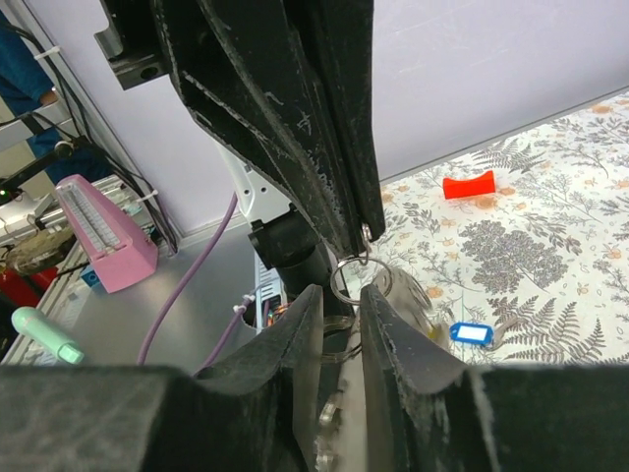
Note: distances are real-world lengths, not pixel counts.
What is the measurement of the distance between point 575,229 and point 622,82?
20.92 inches

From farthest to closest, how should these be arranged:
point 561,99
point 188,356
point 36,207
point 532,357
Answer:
point 36,207
point 561,99
point 188,356
point 532,357

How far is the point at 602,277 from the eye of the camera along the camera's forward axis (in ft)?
1.432

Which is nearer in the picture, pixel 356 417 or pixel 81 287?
pixel 356 417

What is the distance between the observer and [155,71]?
0.148 metres

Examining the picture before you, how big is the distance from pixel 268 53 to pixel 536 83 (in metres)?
0.862

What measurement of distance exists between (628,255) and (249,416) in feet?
1.754

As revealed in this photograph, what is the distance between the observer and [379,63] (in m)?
0.742

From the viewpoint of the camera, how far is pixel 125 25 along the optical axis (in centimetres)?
13.2

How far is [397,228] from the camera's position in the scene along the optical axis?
25.24 inches

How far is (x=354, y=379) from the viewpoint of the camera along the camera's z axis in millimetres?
444

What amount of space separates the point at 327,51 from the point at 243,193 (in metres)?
0.375

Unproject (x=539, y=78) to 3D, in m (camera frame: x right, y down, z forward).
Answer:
(0.434, -0.305, 0.792)

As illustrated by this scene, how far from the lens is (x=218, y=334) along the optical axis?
0.593 metres

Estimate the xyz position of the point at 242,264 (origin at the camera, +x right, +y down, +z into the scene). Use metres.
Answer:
(-0.118, 0.046, 0.712)

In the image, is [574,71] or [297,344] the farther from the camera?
[574,71]

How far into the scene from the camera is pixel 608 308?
0.406 meters

